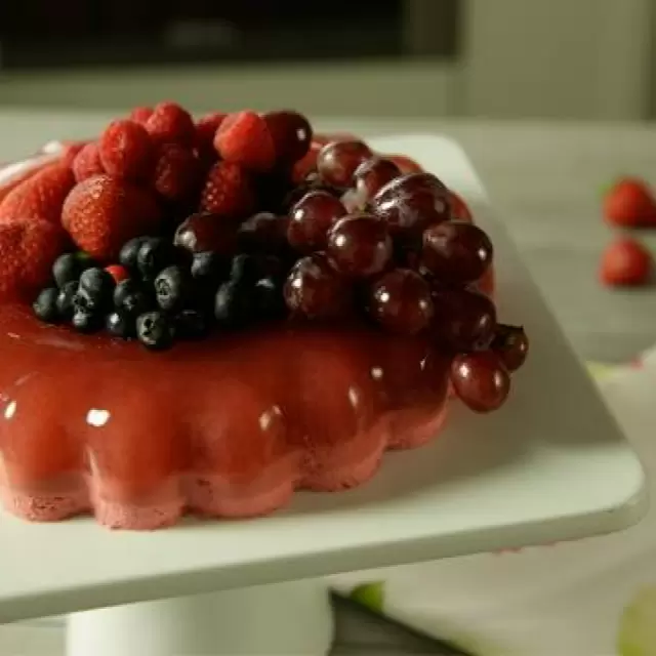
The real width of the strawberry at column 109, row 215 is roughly 0.029 m.
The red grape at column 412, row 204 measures 0.022 m across.
